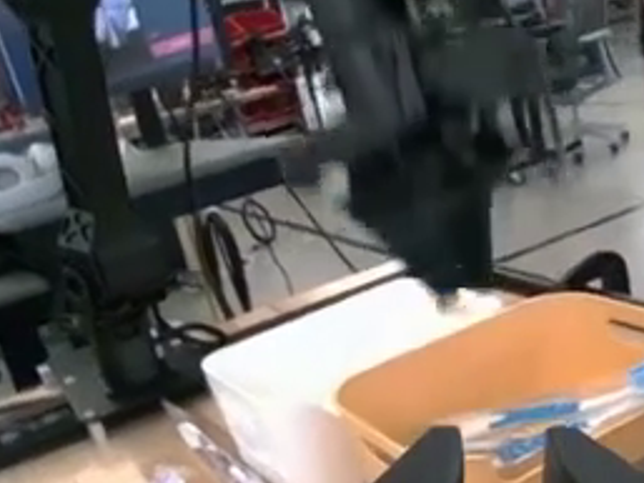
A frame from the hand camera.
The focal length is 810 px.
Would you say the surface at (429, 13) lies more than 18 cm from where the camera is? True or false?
True.
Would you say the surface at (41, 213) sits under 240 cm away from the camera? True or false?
True.
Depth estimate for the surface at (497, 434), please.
48.1 cm.
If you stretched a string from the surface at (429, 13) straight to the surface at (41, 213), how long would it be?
I get 79.0 cm.
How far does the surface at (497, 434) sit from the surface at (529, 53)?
roughly 22.3 cm
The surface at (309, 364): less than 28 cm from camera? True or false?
False.
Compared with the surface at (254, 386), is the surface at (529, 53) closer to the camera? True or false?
True.
